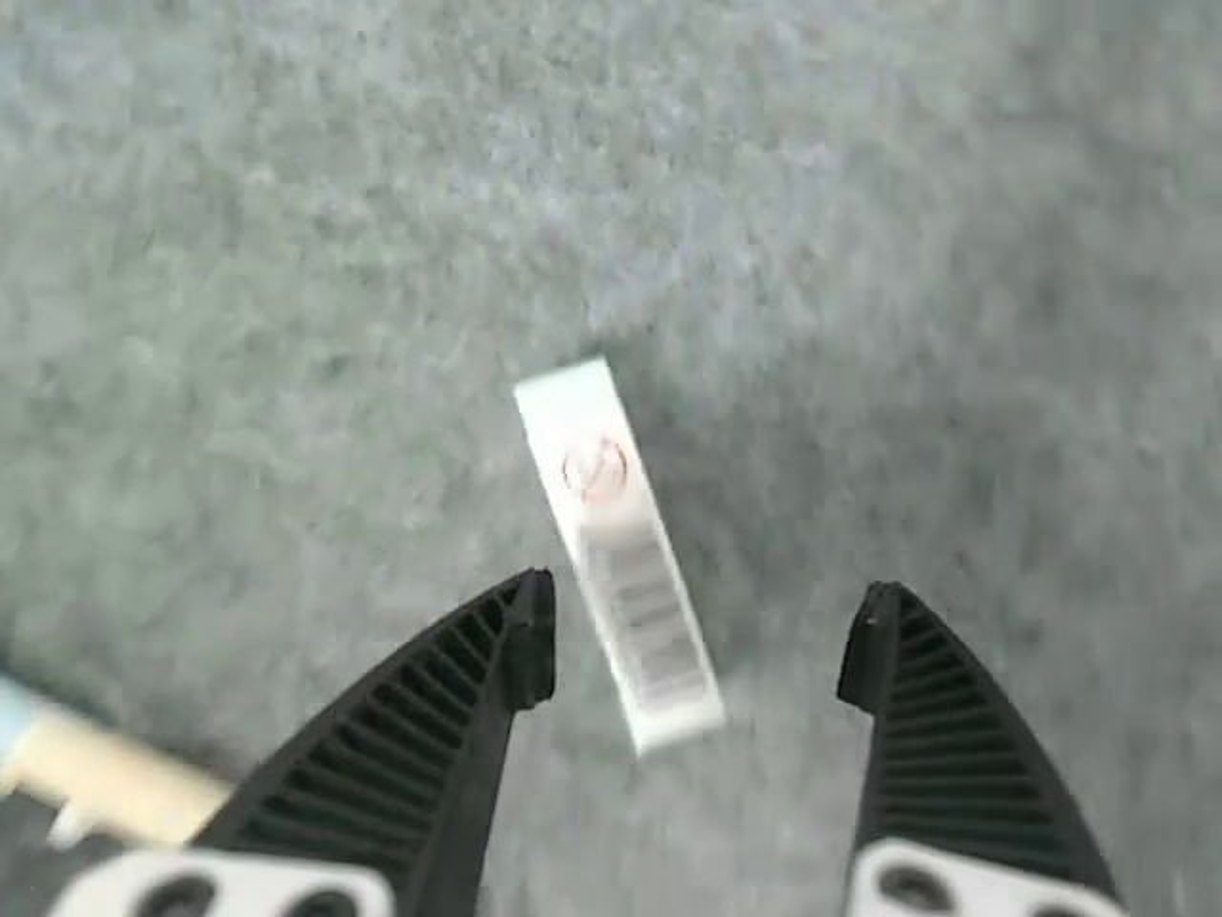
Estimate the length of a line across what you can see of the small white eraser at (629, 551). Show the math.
Physical span ~ 1.5 cm
Opposite edges: (575, 570), (667, 538)
Span in the image = sqrt((667 - 575)**2 + (570 - 538)**2) = 97 px
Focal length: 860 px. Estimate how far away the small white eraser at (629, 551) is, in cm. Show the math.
Depth = focal length * physical span / span in the image = 860 * 1.5 / 97 = 13.3 cm
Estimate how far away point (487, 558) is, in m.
0.15
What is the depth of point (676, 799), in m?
0.15
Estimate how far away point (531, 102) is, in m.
0.15
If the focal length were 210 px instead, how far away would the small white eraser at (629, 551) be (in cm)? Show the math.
Depth = focal length * physical span / span in the image = 210 * 1.5 / 97 = 3.2 cm
